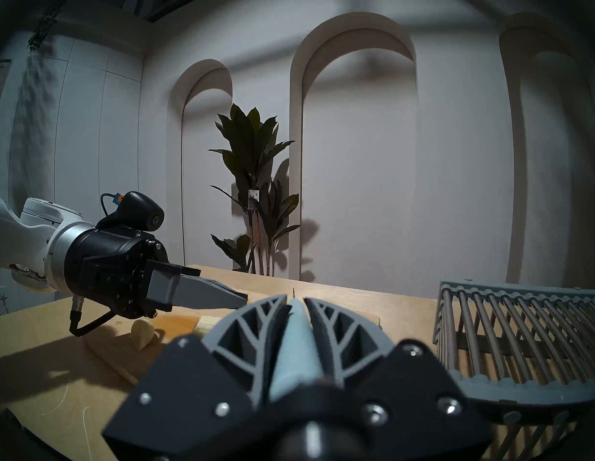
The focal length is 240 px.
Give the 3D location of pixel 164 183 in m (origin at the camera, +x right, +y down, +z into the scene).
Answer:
(-1.243, -0.443, 2.138)

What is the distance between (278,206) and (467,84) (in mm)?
1312

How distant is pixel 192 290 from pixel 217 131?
2.166 m

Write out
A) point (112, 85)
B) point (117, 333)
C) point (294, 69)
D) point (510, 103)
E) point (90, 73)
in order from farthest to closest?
point (112, 85) > point (90, 73) > point (294, 69) > point (510, 103) > point (117, 333)

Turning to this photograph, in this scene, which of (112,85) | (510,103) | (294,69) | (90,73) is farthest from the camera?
(112,85)

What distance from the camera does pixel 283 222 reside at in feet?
5.385

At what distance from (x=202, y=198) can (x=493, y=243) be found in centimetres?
221.9

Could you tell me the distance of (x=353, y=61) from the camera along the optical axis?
1.528 metres

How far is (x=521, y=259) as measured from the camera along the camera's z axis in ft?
3.933

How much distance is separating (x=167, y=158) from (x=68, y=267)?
2.315 m

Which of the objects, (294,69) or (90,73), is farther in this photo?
(90,73)

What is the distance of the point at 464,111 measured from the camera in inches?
44.32

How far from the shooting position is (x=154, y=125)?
214.0cm

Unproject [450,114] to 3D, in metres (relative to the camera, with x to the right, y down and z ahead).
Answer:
(0.819, -0.628, 1.160)

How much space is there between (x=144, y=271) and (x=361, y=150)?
1582 mm

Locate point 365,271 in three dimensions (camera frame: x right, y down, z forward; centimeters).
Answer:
(46.8, 28.2, 162.0)

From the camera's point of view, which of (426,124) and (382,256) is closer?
(426,124)

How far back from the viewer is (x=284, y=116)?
61.79 inches

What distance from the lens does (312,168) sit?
5.672ft

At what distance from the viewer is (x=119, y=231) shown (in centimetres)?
21.7

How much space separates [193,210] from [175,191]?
26.1 cm

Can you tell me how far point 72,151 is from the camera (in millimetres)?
1679

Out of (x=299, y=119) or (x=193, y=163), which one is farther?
(x=193, y=163)
